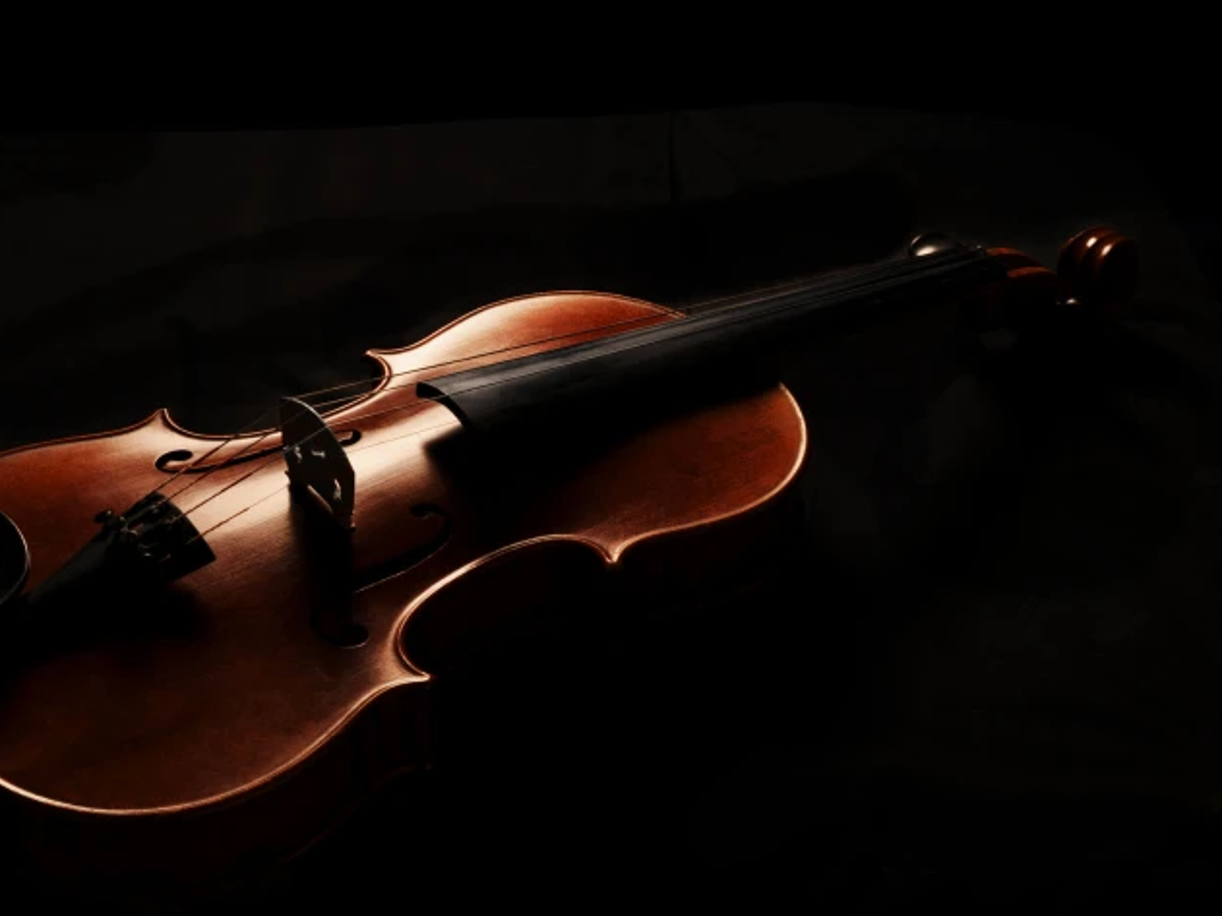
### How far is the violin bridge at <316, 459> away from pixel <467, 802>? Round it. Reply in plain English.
The distance from the violin bridge at <316, 459> to pixel <467, 802> is 12 centimeters.

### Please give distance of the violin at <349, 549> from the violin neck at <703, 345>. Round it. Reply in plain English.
From the violin at <349, 549> to the violin neck at <703, 345> it is 15 centimeters.

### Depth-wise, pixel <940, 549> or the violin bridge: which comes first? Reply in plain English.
Of pixel <940, 549> and the violin bridge, the shallower in depth is the violin bridge.

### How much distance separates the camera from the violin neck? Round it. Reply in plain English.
The scene depth at the violin neck is 59 centimeters.

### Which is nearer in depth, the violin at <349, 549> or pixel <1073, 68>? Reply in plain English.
Out of the violin at <349, 549> and pixel <1073, 68>, closest to the camera is the violin at <349, 549>.

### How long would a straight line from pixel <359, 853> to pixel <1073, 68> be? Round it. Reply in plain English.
Pixel <1073, 68> lies at a distance from pixel <359, 853> of about 60 centimeters.

